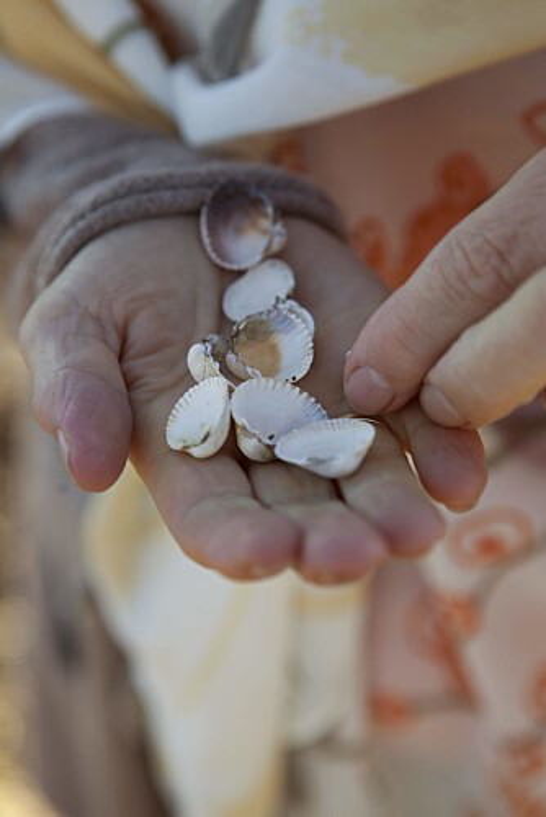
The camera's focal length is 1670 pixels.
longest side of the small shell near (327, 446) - 1.0 inches.
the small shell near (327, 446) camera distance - 17.6 inches.
